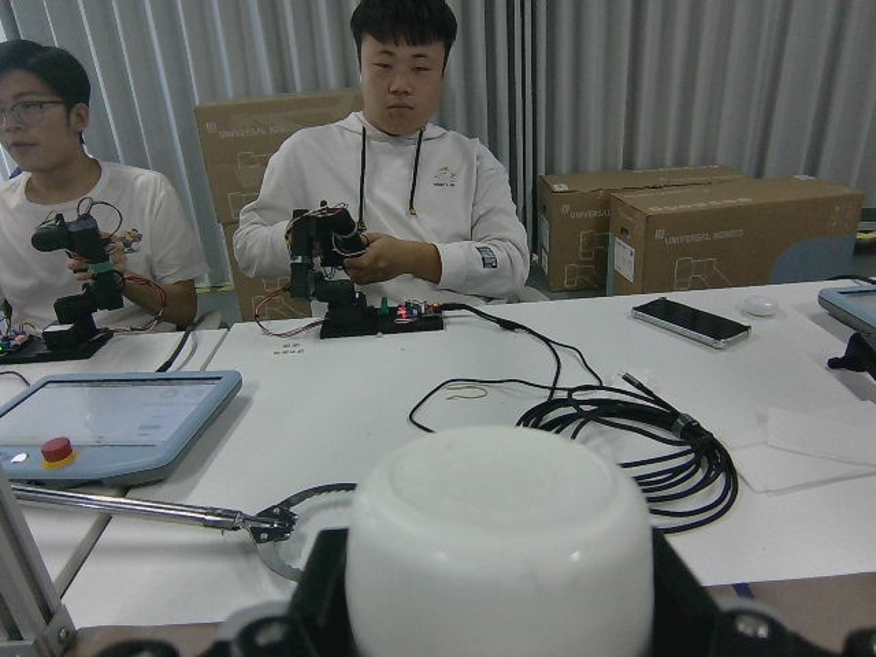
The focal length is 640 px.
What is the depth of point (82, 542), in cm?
61.9
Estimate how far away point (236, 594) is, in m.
0.551
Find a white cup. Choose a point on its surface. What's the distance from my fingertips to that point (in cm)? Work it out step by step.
Where the fingertips would meet: pixel (487, 557), depth ≈ 16.0 cm
White cup: pixel (500, 544), depth ≈ 10.4 cm
Forward = object depth - fingertip depth = 10.4 - 16.0 = -5.6 cm
Right of the fingertips ≈ -0.2 cm
Down from the fingertips ≈ -2.3 cm
Straight-line distance = √(forward² + right² + down²) = √((-5.6)² + (-0.2)² + (-2.3)²) = 6.1 cm
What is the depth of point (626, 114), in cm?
316.6
